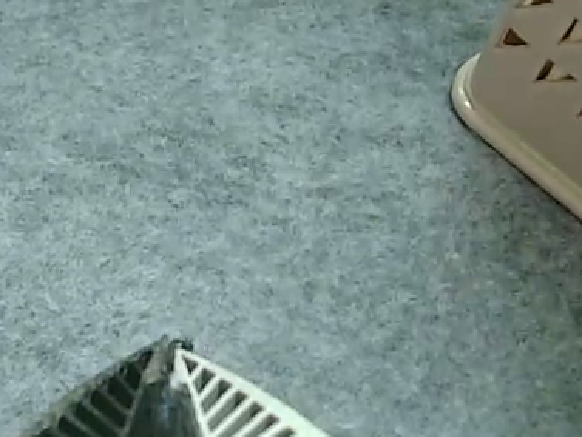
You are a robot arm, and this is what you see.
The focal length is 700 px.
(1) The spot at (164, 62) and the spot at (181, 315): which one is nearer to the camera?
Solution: spot at (181, 315)
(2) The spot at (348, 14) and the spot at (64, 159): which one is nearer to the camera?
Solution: spot at (64, 159)
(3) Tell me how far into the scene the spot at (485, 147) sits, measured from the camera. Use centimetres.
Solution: 22.6
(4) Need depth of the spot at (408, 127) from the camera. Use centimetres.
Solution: 22.7
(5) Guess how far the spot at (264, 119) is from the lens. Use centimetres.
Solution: 22.3
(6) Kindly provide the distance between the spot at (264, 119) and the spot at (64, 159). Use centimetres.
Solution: 6.4
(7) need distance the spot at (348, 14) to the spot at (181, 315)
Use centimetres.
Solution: 12.5
